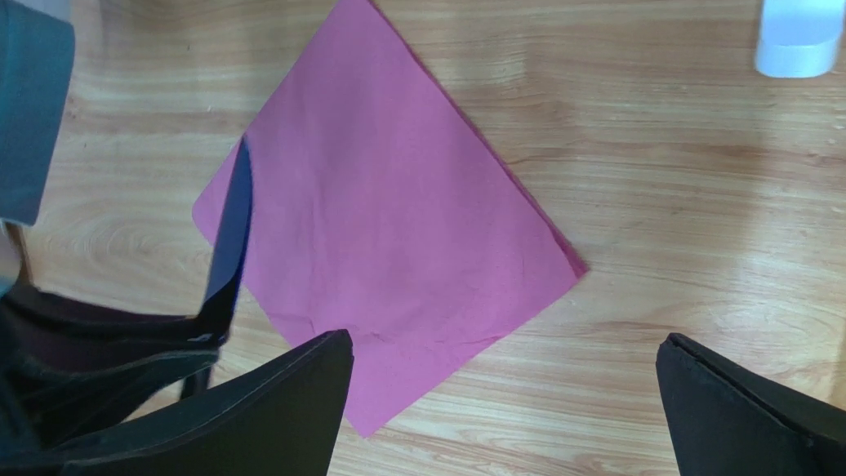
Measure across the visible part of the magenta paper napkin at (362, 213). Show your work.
True size ≈ 20.0 cm
Endpoints: (269, 98), (476, 353)
Size in the image = √((476 − 269)² + (353 − 98)²) = 328 px
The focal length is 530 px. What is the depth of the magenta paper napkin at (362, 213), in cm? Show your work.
Depth = focal length × true size ÷ size in the image = 530 × 20.0 ÷ 328 = 32.3 cm
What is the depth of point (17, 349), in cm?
16.4
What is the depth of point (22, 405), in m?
0.186
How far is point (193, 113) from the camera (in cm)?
34.4
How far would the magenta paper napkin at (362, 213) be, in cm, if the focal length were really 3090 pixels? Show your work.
Depth = focal length × true size ÷ size in the image = 3090 × 20.0 ÷ 328 = 188.4 cm
